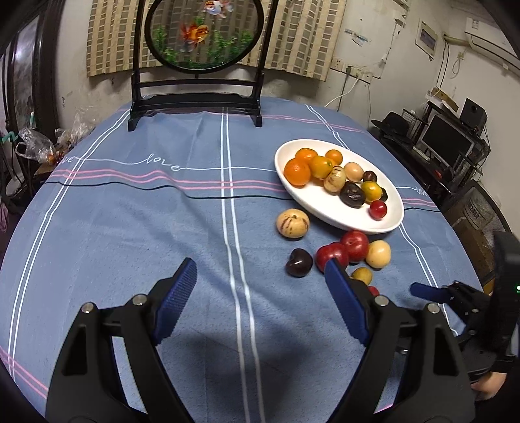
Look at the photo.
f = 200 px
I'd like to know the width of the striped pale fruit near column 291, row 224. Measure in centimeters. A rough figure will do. roughly 4 cm
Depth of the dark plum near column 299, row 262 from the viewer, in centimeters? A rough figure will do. The dark plum near column 299, row 262 sits about 21 cm away.
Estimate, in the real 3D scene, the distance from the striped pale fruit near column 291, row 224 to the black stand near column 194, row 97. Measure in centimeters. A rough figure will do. My estimate is 44 cm.
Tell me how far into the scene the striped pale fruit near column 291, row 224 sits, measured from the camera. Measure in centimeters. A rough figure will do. That's 24 cm.
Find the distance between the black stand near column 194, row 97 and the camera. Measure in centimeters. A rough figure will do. The camera is 46 cm from the black stand near column 194, row 97.
